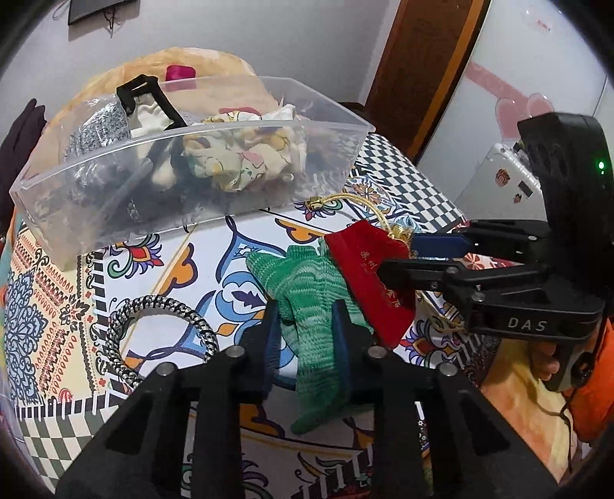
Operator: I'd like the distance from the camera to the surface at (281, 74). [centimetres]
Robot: Approximately 135.3 cm.
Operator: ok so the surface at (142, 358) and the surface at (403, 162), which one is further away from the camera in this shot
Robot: The surface at (403, 162).
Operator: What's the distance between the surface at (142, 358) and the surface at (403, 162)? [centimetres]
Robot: Approximately 37.4 cm.
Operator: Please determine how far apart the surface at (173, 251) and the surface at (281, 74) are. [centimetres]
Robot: Approximately 174.1 cm.
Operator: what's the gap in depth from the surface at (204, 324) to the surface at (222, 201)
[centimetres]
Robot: Approximately 4.1 cm.
